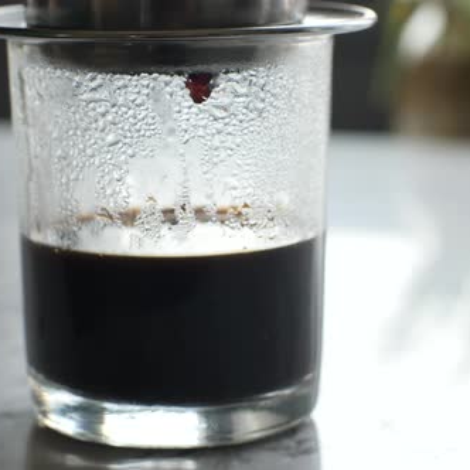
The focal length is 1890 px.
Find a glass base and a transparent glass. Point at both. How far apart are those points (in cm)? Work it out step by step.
Glass base: pixel (170, 416), depth ≈ 41.2 cm
Transparent glass: pixel (173, 234), depth ≈ 41.1 cm
Offset across the image ≈ 4.0 cm
Depth offset = 41.2 - 41.1 = 0.1 cm
Total distance = √(offset across the image² + depth offset²) = √(4.0² + 0.1²) = 4.0 cm
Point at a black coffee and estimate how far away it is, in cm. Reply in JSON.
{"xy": [174, 322], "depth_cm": 40.7}
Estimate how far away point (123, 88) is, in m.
0.41
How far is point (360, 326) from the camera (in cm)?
52.2
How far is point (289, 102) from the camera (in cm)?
41.7
